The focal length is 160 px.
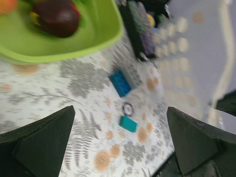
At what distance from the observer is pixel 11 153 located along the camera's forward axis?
67 millimetres

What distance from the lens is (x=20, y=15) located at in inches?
11.39

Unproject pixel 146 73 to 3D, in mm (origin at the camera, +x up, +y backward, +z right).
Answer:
(49, -526, 97)

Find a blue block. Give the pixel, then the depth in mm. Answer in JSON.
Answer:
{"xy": [121, 82], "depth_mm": 402}

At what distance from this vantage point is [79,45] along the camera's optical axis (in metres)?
0.361

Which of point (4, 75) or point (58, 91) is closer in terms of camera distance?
point (4, 75)

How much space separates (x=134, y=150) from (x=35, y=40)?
1.091ft

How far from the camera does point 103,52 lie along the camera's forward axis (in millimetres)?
414

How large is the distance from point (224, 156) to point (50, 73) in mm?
300

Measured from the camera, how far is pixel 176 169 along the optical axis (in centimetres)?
50.4

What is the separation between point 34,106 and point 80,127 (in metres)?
0.094

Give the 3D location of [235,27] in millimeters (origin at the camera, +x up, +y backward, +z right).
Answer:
(265, -666, 505)

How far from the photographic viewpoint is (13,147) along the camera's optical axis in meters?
0.068

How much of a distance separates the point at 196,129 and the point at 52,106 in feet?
0.855

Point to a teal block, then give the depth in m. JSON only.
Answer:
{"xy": [128, 123], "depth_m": 0.393}

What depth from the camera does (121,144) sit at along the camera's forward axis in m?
0.379

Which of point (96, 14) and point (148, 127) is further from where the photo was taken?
point (148, 127)

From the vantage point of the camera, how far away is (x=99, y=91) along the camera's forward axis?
372 millimetres

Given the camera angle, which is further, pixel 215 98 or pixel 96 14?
pixel 96 14
